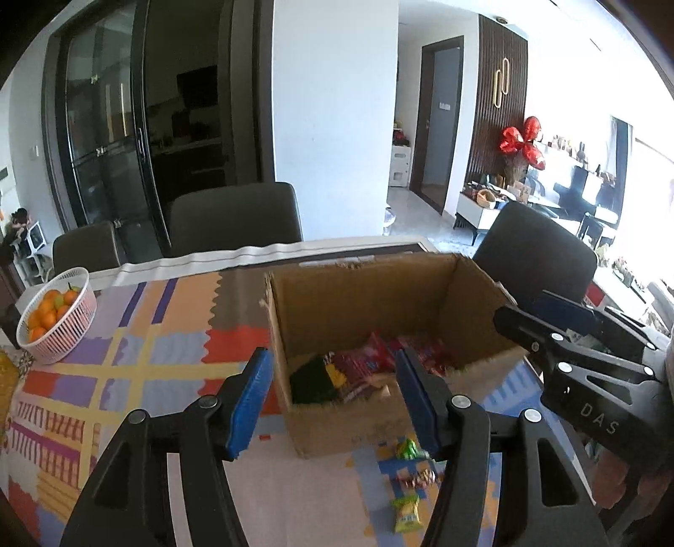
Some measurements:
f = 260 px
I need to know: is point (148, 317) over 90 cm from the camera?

no

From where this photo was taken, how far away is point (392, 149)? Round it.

304 cm

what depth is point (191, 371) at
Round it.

32 cm

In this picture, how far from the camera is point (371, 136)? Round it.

113 cm

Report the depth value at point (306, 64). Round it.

85 cm

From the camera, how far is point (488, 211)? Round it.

190 cm

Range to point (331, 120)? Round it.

105 cm

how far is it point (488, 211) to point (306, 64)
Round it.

184 cm

